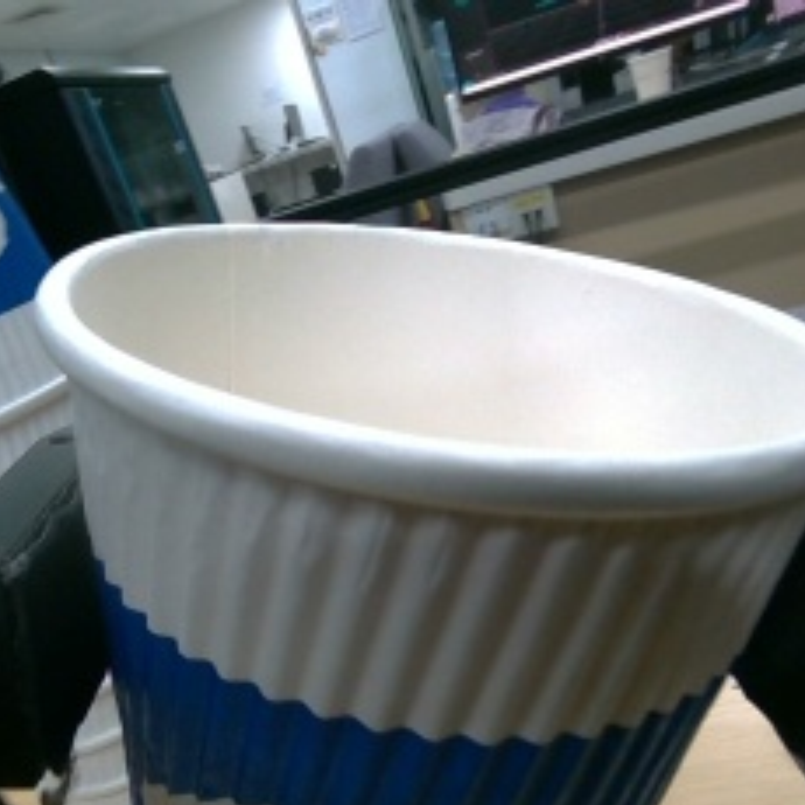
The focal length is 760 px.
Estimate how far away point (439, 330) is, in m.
0.116
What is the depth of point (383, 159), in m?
3.432
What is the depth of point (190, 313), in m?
0.095
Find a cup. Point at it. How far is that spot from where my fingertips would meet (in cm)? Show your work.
Where the fingertips would meet: pixel (400, 477), depth ≈ 11.2 cm
Cup: pixel (407, 684), depth ≈ 5.4 cm
Forward = object depth − fingertip depth = 5.4 − 11.2 = -5.8 cm
Right of the fingertips ≈ -0.4 cm
Down from the fingertips ≈ 1.0 cm
Total distance = √(forward² + right² + down²) = √((-5.8)² + (-0.4)² + 1.0²) = 5.9 cm
